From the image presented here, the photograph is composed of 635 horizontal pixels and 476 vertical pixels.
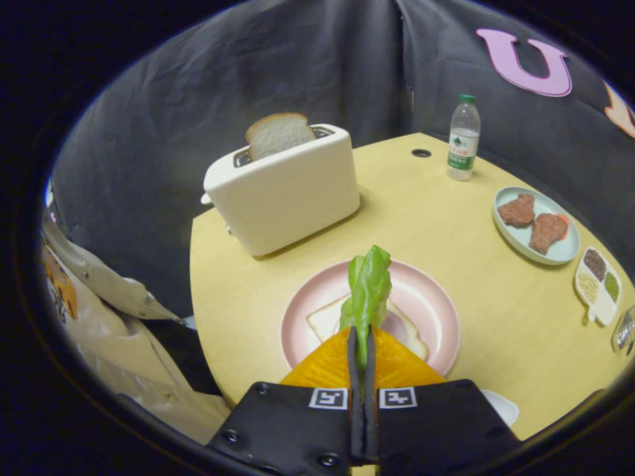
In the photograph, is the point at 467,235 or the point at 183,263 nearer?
the point at 467,235

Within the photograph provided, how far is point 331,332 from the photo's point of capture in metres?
0.212

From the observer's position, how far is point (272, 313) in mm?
284

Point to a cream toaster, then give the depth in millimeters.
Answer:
(285, 193), 284 millimeters

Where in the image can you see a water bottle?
(463, 138)

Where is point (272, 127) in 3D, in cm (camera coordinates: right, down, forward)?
(-6.9, -16.9, 25.4)

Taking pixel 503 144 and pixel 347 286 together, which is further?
pixel 503 144

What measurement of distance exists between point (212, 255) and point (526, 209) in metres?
0.620

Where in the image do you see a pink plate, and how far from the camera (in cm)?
(426,296), 22.6 cm

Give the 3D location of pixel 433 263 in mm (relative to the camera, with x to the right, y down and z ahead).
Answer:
(167, 42, 280)

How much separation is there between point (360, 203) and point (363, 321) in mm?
315

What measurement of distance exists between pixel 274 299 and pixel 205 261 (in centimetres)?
19.2

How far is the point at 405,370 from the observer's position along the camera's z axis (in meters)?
0.076

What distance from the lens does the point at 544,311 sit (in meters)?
0.159

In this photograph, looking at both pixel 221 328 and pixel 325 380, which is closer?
pixel 325 380

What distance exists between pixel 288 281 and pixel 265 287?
0.039m

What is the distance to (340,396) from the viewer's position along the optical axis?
0.192 ft

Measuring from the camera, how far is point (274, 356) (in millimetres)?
238

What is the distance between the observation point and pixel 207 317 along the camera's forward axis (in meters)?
0.303

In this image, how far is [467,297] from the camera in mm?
228
